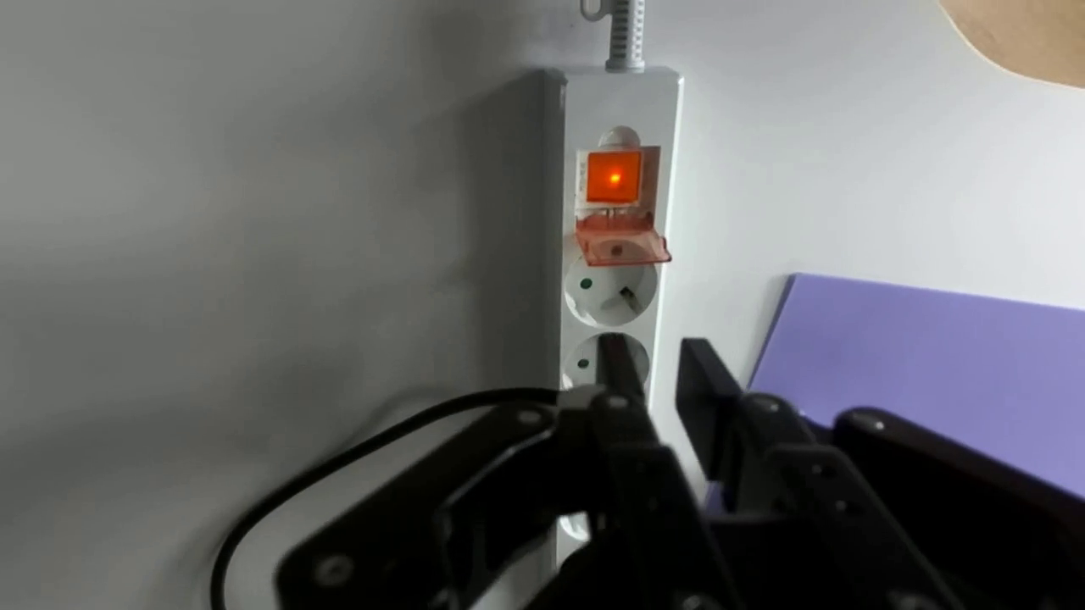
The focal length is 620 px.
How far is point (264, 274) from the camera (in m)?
0.287
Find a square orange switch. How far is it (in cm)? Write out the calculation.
Location: (615, 163)
Endpoints: (587, 177), (640, 177)
Apparent span = 640 - 587 = 53 px
Physical span: about 2.2 cm
Distance = focal length * physical span / apparent span = 620 * 2.2 / 53 = 25.7 cm
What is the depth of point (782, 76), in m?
0.281
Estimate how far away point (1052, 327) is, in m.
0.367
